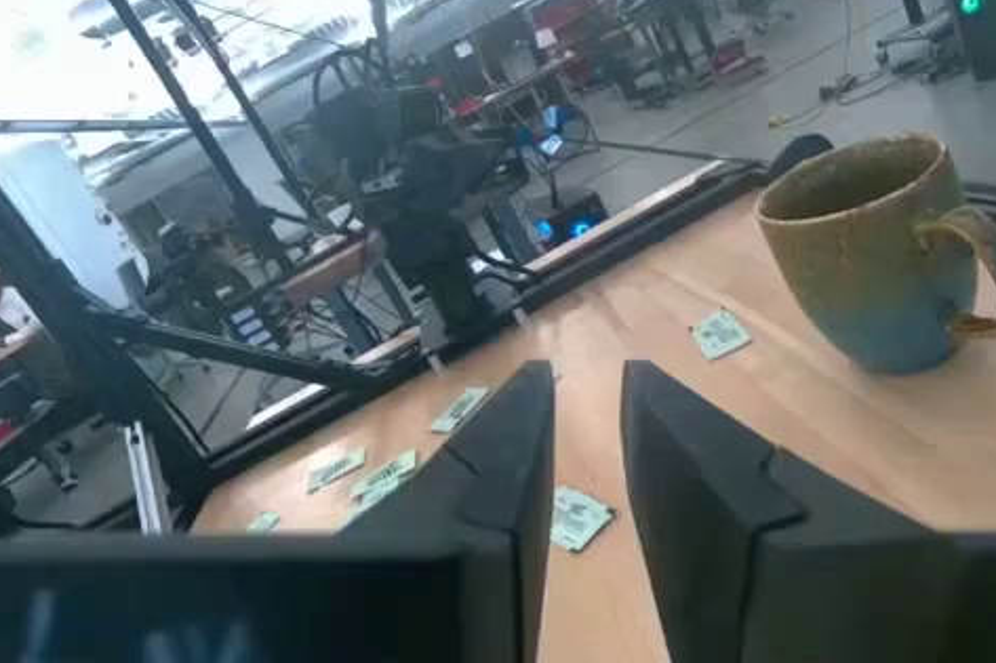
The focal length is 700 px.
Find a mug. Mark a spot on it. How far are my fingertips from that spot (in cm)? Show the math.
Where the fingertips would meet: at (596, 402), depth: about 10.9 cm
Mug: at (877, 234), depth: about 33.4 cm
Forward = object depth - fingertip depth = 33.4 - 10.9 = 22.5 cm
Right of the fingertips: about 15.8 cm
Down from the fingertips: about -4.3 cm
Total distance = sqrt(forward^2 + right^2 + down^2) = sqrt(22.5^2 + 15.8^2 + (-4.3)^2) = 27.8 cm
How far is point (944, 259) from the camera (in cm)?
33.7
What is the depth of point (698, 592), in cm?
8.1
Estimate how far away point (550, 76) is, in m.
4.113
